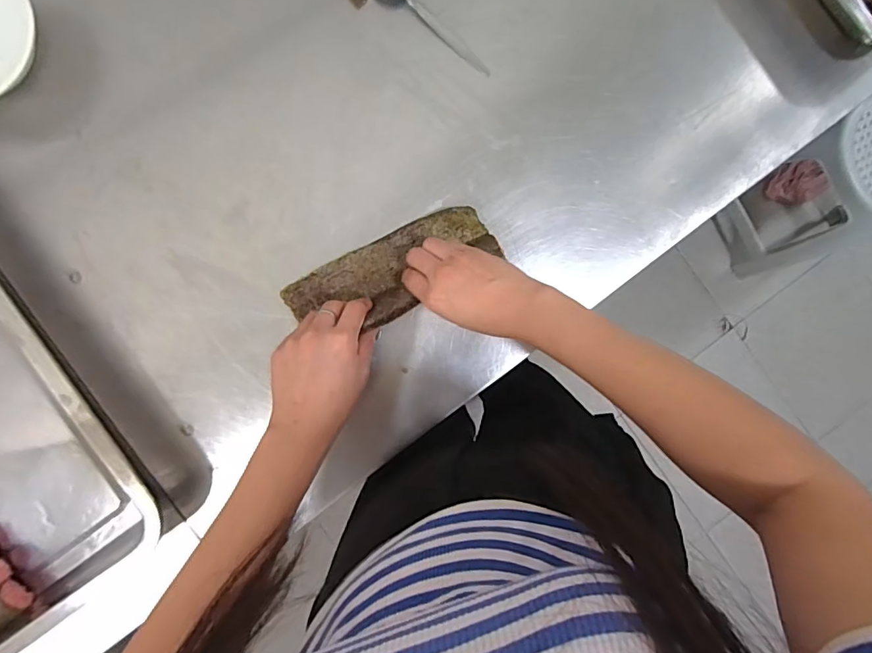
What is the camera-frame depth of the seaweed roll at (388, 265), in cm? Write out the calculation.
Opposite edges: (296, 320), (486, 226)
True size across the view ≈ 20.2 cm
Size in the image = √((486 − 296)² + (320 − 226)²) = 212 px
Focal length ≈ 480 px
Depth = focal length × true size / size in the image = 480 × 20.2 / 212 = 45.7 cm
